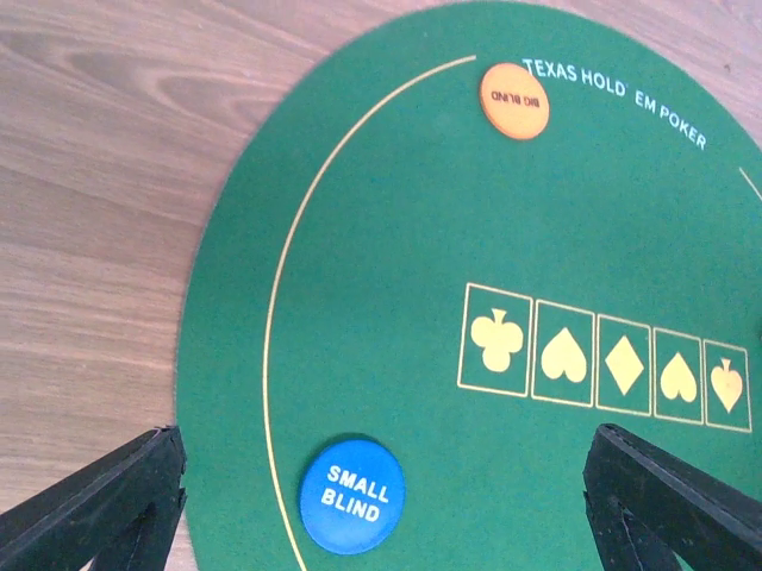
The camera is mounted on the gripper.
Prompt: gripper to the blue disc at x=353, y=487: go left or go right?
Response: Left.

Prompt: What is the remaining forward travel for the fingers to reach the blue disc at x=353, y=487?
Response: About 3.0 in.

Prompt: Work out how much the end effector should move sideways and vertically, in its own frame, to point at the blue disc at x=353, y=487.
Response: Left by 0.5 in, down by 3.7 in.

